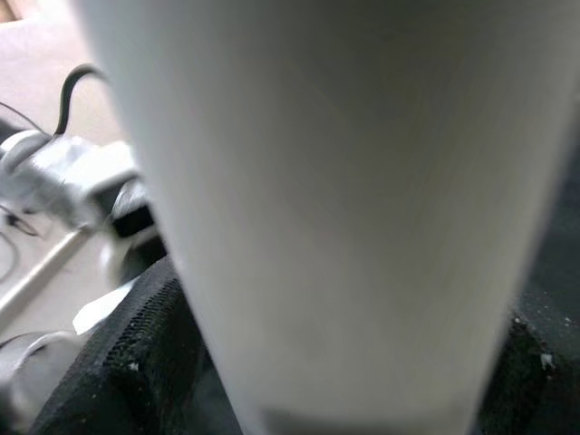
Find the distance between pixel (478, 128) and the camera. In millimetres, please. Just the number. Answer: 41
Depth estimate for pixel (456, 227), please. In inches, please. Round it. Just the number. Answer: 2
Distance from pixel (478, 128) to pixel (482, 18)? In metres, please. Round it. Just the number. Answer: 0.01
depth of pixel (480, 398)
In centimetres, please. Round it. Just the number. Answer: 7
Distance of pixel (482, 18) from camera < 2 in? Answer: Yes
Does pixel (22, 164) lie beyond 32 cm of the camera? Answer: No
